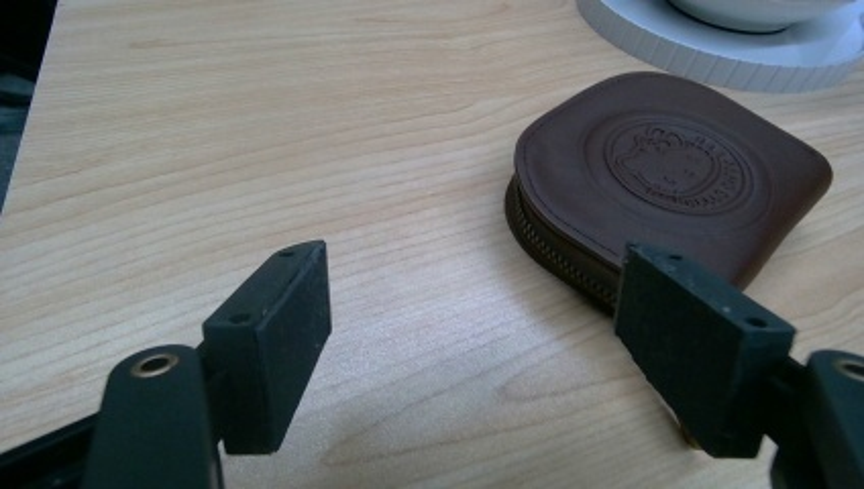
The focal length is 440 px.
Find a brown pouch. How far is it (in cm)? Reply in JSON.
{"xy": [655, 168], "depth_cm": 14.9}
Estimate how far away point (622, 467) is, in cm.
11.5
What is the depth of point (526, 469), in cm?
11.4
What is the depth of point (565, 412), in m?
0.12
